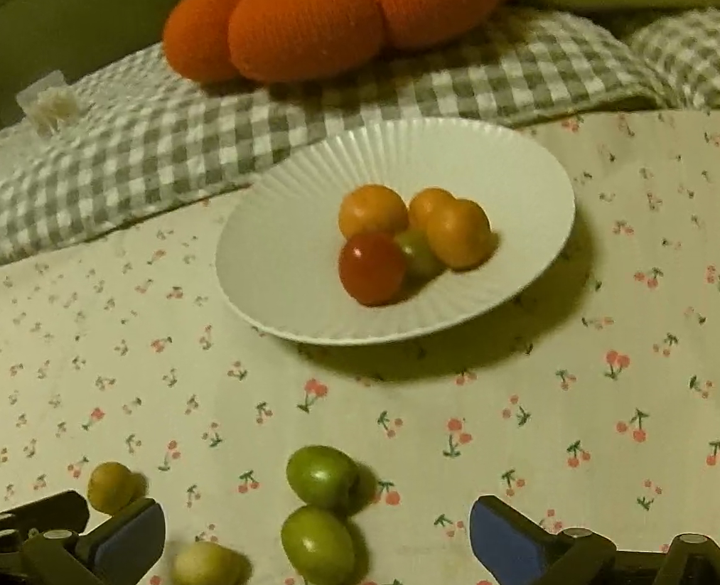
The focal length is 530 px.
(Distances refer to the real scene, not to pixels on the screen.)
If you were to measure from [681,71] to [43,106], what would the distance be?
2.429 feet

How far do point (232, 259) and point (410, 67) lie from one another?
24.6cm

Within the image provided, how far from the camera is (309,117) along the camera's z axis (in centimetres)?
42.8

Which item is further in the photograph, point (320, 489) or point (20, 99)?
point (20, 99)

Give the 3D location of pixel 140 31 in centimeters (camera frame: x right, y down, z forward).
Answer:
(-38.6, -49.7, 83.5)

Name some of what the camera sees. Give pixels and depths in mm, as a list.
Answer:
- cherry cloth [674, 384]: 217 mm
- white plate [535, 181]: 301 mm

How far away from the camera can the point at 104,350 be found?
349mm

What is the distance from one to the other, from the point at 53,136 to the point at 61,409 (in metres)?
0.43

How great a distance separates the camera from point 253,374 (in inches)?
11.26

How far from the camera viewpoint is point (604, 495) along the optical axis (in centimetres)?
19.0

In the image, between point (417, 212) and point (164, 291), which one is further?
point (164, 291)

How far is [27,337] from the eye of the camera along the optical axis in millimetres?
394

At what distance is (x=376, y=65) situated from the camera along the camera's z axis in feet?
1.45

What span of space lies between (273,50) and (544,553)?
1.318ft

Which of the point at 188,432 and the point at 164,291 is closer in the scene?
the point at 188,432

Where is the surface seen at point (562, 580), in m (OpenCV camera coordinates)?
(0.033, 0.043, 0.070)

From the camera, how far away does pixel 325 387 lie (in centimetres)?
26.8

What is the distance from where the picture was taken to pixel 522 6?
1.706ft
